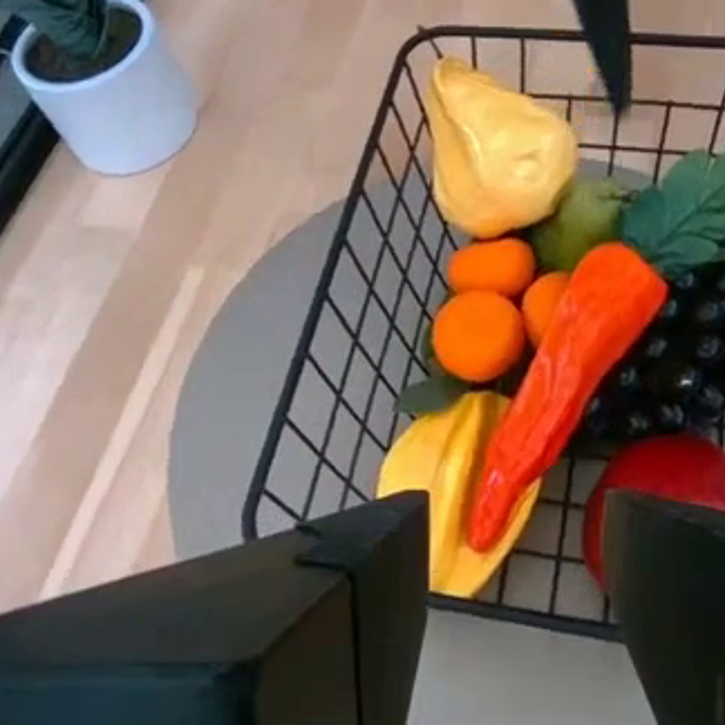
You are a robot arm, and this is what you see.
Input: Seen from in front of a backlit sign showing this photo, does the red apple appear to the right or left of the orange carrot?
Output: right
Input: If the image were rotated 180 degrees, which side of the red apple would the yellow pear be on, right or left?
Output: right
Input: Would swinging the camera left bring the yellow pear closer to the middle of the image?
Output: no
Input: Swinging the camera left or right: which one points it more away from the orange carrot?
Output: left
